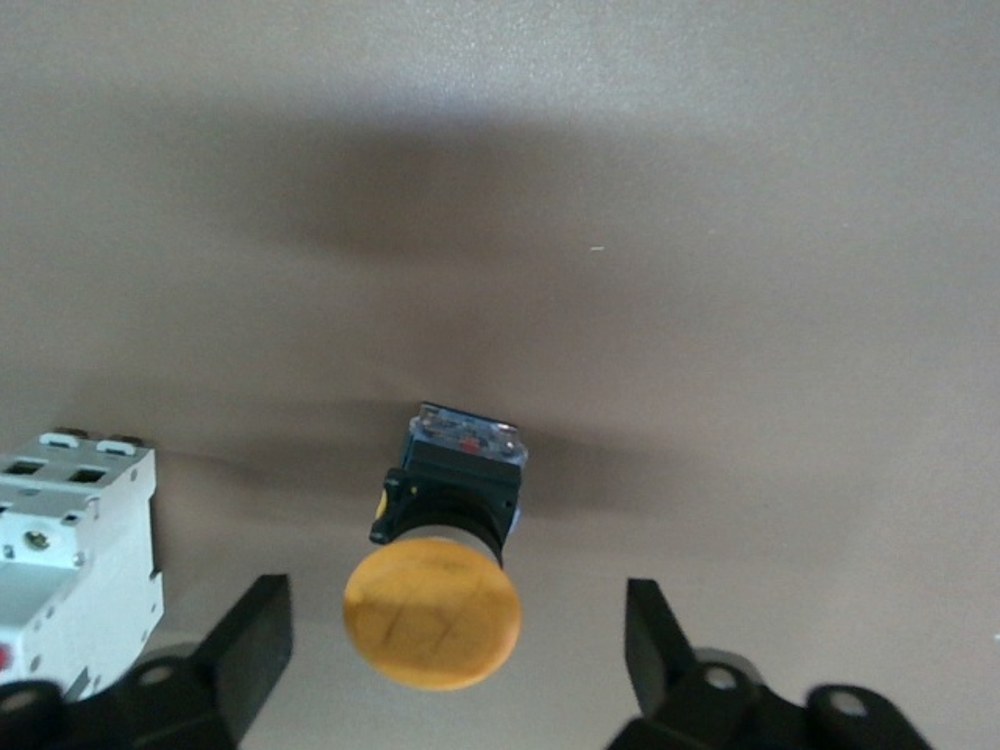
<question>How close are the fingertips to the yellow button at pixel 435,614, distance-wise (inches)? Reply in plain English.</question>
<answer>Distance from the claw tips to the yellow button at pixel 435,614 is estimated at 1.5 in.</answer>
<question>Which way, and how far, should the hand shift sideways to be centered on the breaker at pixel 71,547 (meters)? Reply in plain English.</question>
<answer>I need to move sideways to line up with the breaker at pixel 71,547, and the move is 0.104 m left.</answer>
